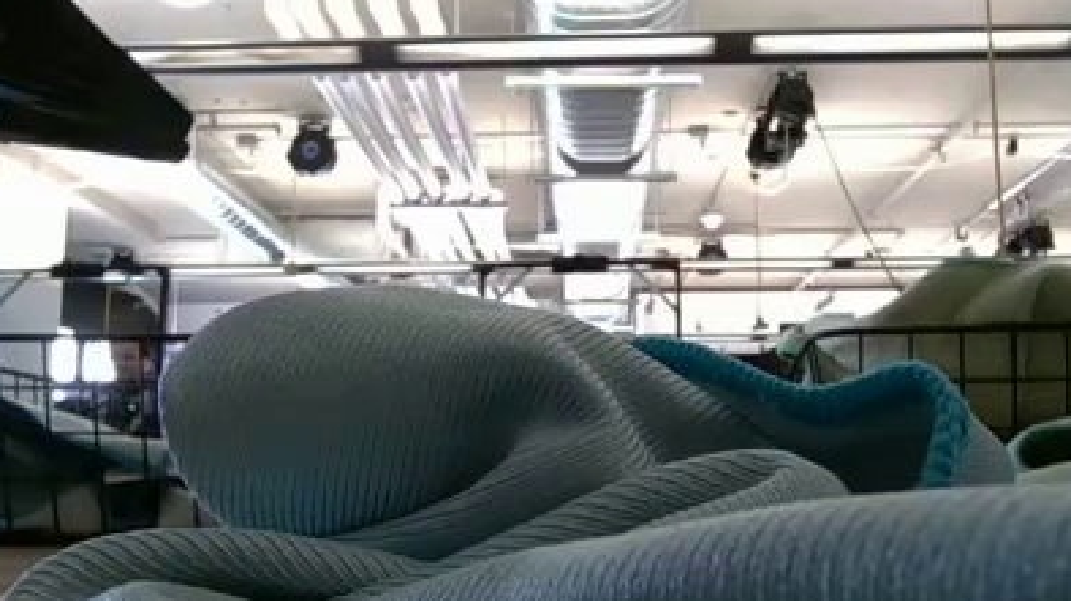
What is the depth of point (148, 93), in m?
0.337
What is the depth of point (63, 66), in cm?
32.1
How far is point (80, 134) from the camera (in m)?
0.369
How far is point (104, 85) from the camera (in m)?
0.328
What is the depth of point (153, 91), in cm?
33.8
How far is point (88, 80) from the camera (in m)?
0.324
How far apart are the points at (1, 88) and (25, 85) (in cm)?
1.1
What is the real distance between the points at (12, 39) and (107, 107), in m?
0.036
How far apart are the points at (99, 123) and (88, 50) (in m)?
0.053
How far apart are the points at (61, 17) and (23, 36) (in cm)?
1.5
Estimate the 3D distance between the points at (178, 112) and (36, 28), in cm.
5.2
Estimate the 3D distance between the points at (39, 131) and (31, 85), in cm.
6.0
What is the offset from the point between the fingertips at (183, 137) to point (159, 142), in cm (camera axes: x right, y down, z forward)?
-1.6, -0.1, 1.2
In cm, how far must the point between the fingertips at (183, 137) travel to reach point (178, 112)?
2.4
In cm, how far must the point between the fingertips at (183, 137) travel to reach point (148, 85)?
3.2
